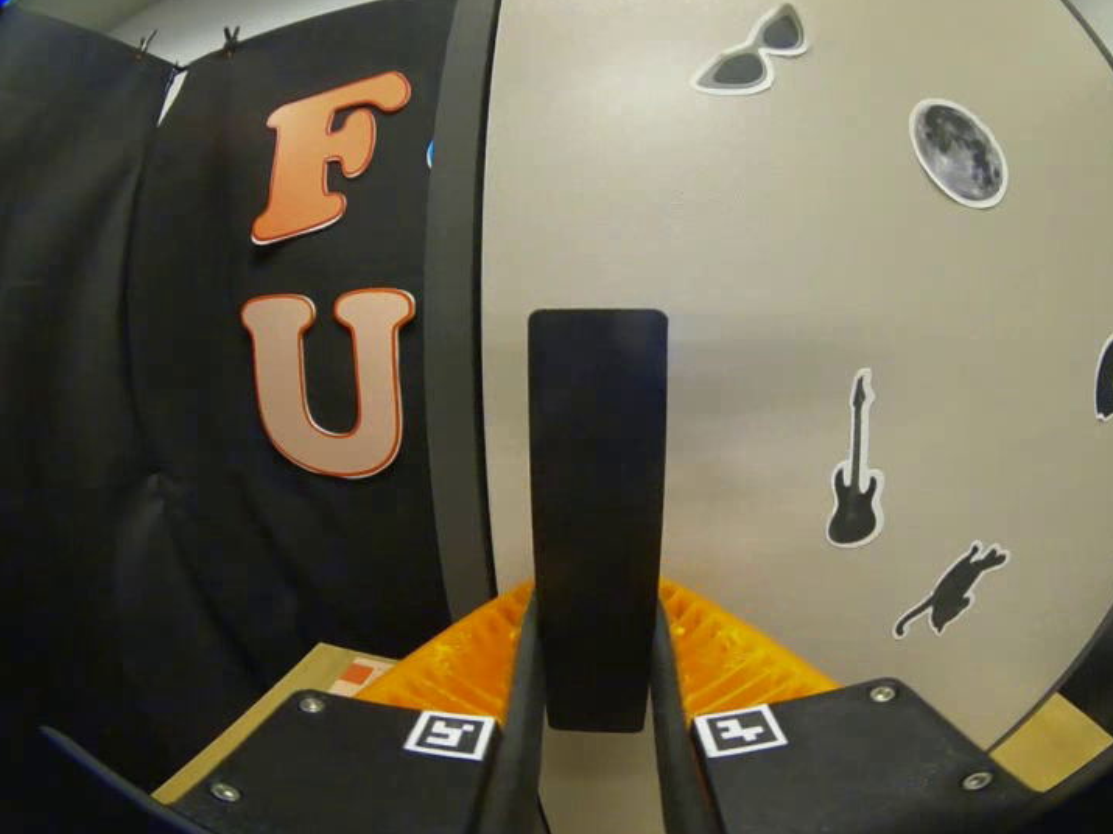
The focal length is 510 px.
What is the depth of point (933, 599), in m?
0.141
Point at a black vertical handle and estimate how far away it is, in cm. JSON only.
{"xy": [595, 346], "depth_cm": 10.2}
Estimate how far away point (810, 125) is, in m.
0.132
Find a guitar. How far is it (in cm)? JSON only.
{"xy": [858, 497], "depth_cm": 14.1}
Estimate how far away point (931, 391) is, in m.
0.133
